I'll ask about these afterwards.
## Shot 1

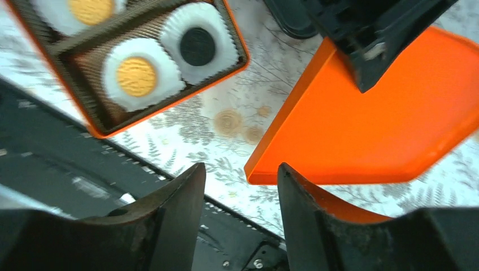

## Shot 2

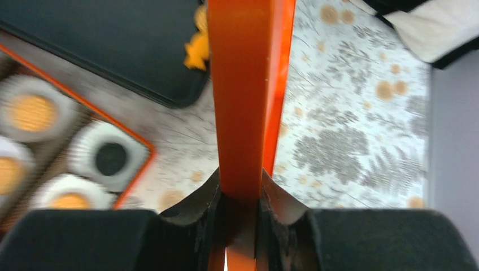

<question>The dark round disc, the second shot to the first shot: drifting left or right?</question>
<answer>right</answer>
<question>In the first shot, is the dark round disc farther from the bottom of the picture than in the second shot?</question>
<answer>yes</answer>
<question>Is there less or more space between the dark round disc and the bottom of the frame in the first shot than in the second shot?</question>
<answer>more</answer>
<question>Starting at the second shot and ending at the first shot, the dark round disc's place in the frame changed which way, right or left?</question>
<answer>right</answer>
